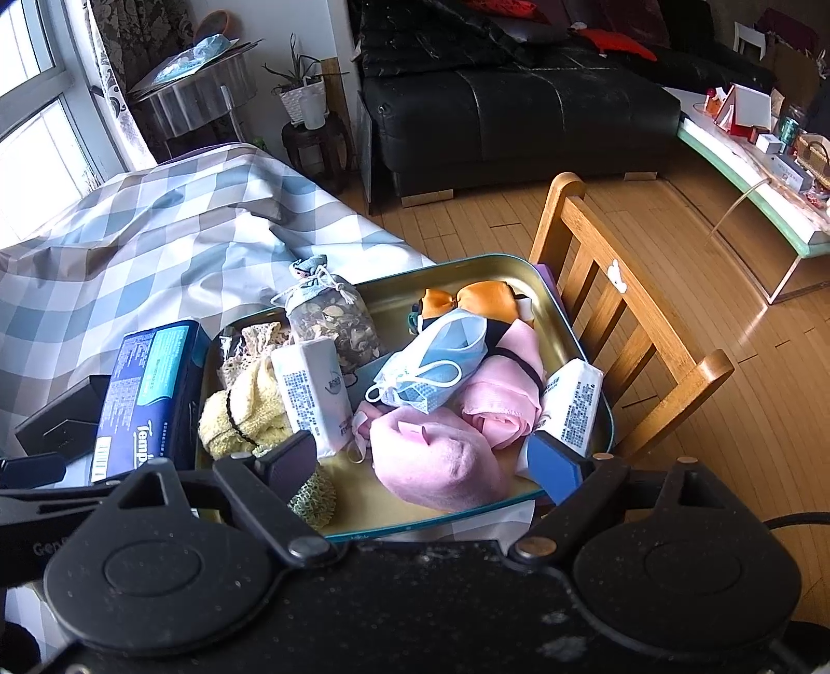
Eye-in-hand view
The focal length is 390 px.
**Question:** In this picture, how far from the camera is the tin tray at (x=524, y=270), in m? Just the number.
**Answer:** 0.324

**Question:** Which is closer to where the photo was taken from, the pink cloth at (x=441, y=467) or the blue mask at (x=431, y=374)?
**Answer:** pink cloth

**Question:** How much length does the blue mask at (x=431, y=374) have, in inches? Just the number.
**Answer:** 3.1

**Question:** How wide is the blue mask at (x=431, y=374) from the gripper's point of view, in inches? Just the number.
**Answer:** 1.6

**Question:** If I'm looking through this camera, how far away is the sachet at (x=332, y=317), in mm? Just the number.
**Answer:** 288

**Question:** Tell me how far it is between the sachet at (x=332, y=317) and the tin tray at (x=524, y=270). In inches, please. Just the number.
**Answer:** 6.5

